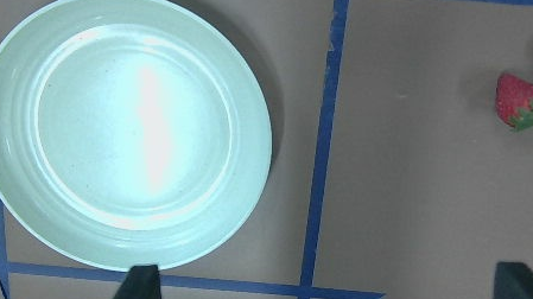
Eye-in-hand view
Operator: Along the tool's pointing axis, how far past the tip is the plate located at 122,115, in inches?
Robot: 9.2 inches
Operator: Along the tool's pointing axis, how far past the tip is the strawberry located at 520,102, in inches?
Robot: 8.5 inches
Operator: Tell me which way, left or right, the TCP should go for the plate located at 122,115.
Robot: Left
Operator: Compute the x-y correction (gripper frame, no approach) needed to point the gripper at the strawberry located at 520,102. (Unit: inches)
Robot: Right: 5.4 inches; up: 0.9 inches
